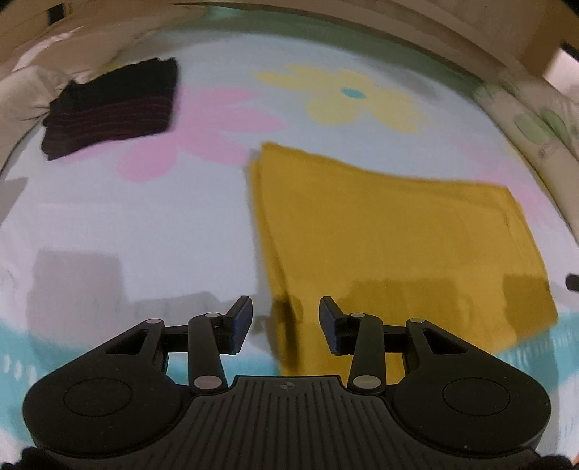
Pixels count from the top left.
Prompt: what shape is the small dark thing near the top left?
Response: it's roughly a rectangle.

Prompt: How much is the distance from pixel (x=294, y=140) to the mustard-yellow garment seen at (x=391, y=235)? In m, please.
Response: 0.159

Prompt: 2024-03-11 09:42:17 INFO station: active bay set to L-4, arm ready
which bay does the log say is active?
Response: bay L-4

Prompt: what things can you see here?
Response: mustard-yellow cloth, dark folded cloth, flowered sheet, black gripper

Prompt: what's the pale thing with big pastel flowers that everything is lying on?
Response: a bed sheet

